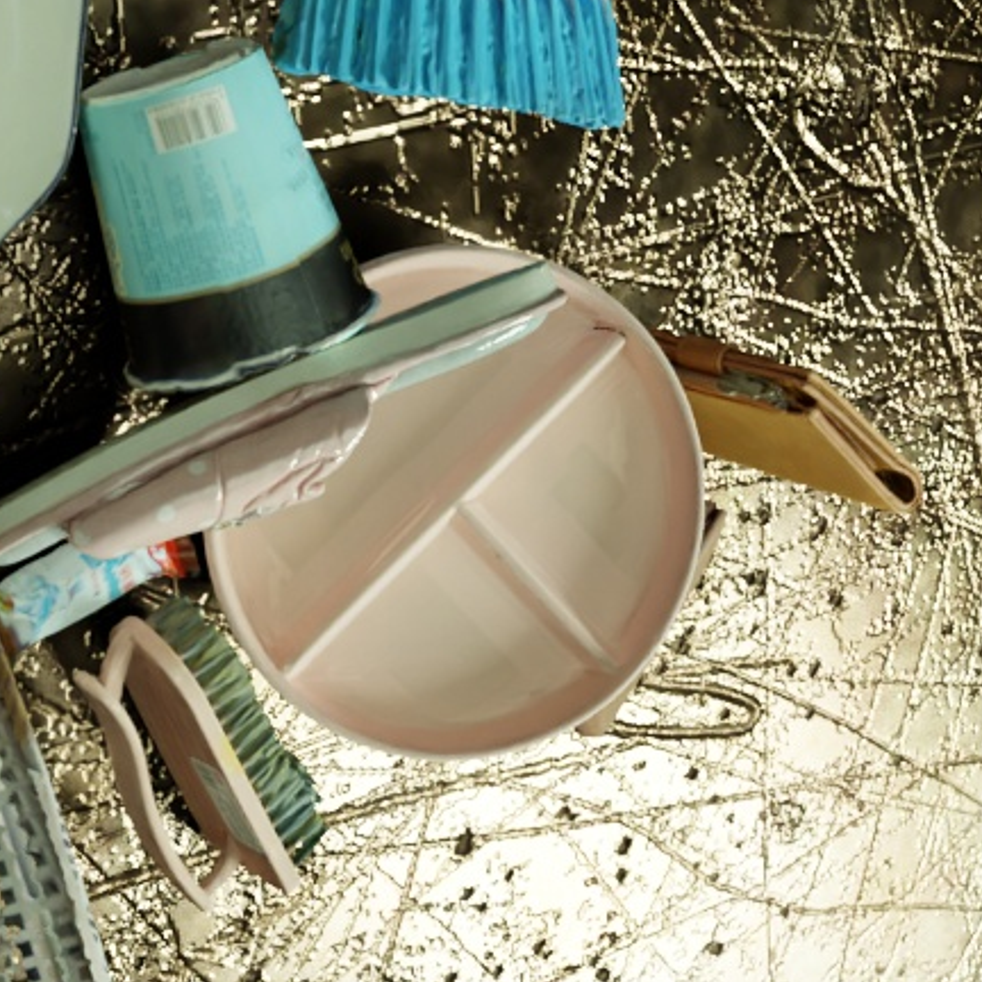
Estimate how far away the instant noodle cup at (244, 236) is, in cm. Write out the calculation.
Opposite edges: (162, 60), (266, 370)
Actual size ~ 13.3 cm
Size in the image = sqrt((266 - 162)**2 + (370 - 60)**2) = 327 px
Focal length ~ 2090 px
Depth = focal length * actual size / size in the image = 2090 * 13.3 / 327 = 85.0 cm
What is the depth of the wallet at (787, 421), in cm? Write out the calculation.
Opposite edges: (654, 333), (919, 506)
Actual size ~ 15.1 cm
Size in the image = sqrt((919 - 654)**2 + (506 - 333)**2) = 316 px
Depth = focal length * actual size / size in the image = 2090 * 15.1 / 316 = 99.9 cm
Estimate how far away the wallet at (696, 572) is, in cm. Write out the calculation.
Opposite edges: (719, 506), (593, 736)
Actual size ~ 12.7 cm
Size in the image = sqrt((719 - 593)**2 + (736 - 506)**2) = 262 px
Depth = focal length * actual size / size in the image = 2090 * 12.7 / 262 = 101.3 cm
